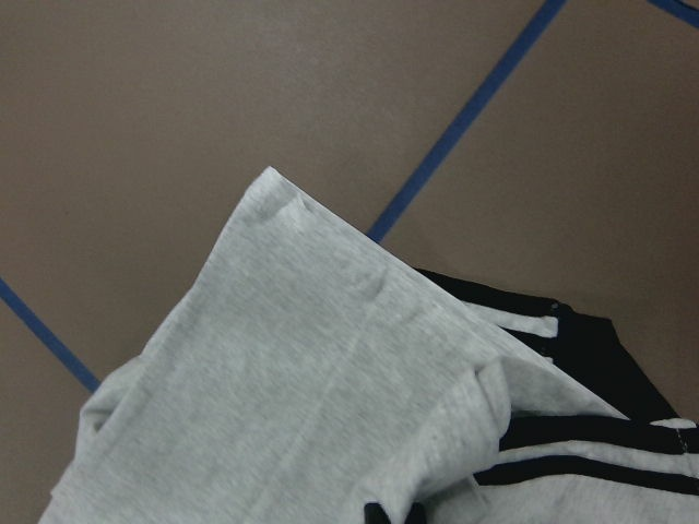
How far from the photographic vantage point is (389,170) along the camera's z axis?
30.5 cm

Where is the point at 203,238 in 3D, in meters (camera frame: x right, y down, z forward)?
(-0.096, -0.014, 0.328)

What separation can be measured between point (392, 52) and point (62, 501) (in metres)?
0.356

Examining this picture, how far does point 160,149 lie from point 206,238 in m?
0.073

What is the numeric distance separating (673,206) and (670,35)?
0.097 metres

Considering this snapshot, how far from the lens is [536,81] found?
291mm

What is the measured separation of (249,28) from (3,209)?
223mm

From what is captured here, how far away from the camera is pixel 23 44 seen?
38.4 centimetres

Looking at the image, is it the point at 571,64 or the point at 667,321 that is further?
the point at 571,64

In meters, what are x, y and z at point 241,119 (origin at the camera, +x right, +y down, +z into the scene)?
(-0.072, -0.093, 0.332)

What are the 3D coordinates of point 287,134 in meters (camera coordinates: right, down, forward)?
(-0.040, -0.081, 0.324)

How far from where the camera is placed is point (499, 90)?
296 mm

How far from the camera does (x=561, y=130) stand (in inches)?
11.22

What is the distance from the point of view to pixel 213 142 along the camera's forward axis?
334 mm

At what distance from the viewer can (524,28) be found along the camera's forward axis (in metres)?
0.296

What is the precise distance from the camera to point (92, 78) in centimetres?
36.5

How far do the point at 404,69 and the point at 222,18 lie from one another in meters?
0.135

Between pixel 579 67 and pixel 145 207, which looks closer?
pixel 579 67

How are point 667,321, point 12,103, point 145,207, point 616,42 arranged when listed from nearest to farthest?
point 667,321, point 616,42, point 145,207, point 12,103

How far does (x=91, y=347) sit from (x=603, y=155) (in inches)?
13.38

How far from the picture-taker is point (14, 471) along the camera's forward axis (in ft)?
1.119

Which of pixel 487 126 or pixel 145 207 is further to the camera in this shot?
pixel 145 207

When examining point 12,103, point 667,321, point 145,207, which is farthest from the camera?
point 12,103
